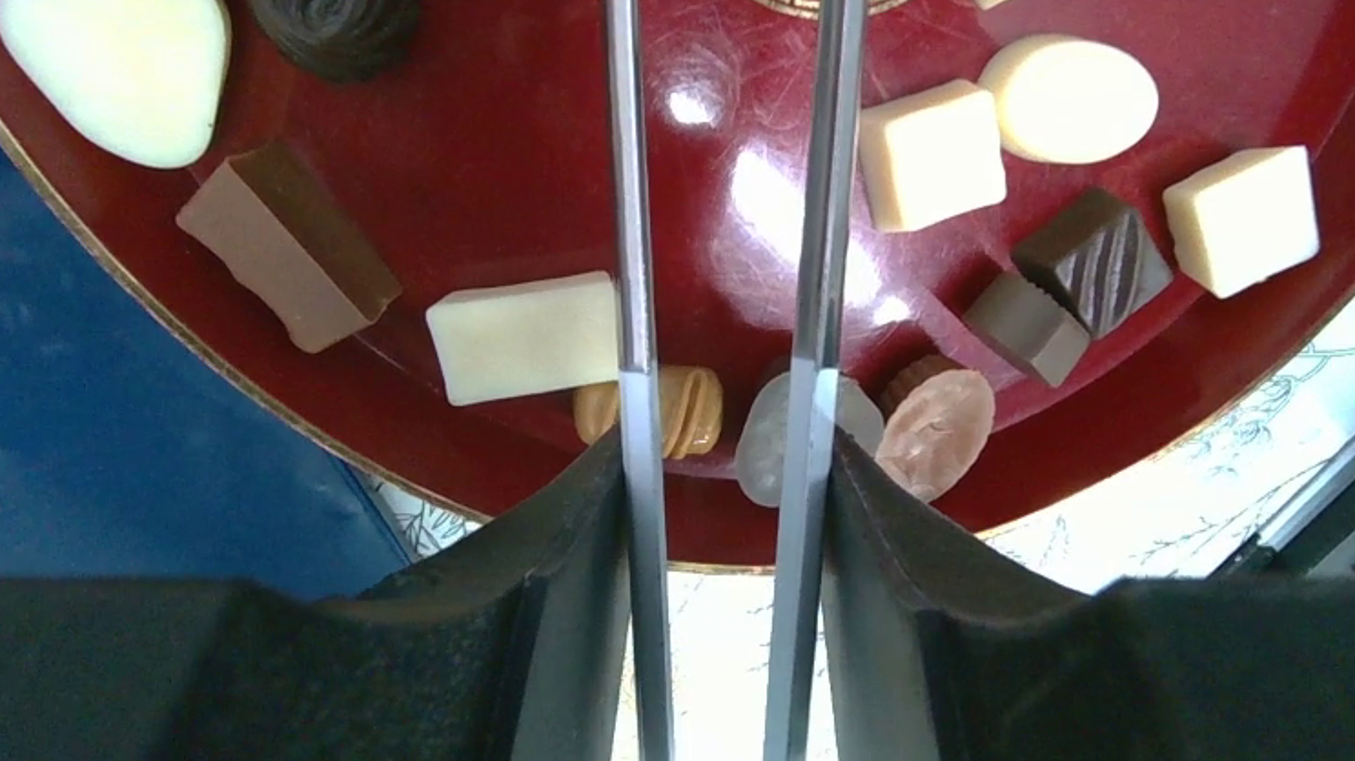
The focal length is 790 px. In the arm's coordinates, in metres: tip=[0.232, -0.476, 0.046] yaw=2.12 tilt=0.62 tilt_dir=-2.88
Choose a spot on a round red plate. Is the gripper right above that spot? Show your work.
Round red plate: pixel (1308, 8)
Where the gripper would land: (712, 394)
Error right in the image ≈ 0.139 m
Error up in the image ≈ 0.082 m
Image right, in the arm's axes = (cos(yaw), sin(yaw)) = (cos(2.12), sin(2.12)) = (-0.522, 0.853)
Image up, in the arm's axes = (-sin(yaw), cos(yaw)) = (-0.853, -0.522)
Move = error right * image right + error up * image up = 0.139 * (-0.522, 0.853) + 0.082 * (-0.853, -0.522) = (-0.143, 0.076) m
Target = tip + move = (0.232, -0.476) + (-0.143, 0.076) = (0.089, -0.400) m
Distance to move = sqrt((-0.143)^2 + 0.076^2) = 0.162 m
Lined up (within 0.02 m)? 0.162 >= 0.02, so no
